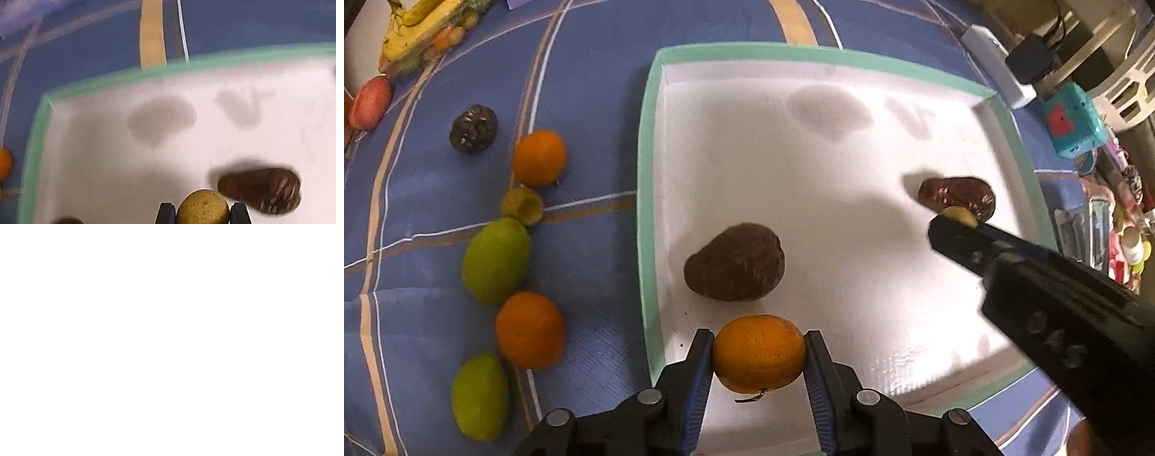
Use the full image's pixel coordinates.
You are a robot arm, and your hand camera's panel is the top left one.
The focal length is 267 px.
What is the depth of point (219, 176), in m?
0.19
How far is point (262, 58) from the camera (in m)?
0.20
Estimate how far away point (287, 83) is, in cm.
21.5
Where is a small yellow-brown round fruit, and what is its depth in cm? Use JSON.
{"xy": [202, 222], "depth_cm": 10.6}
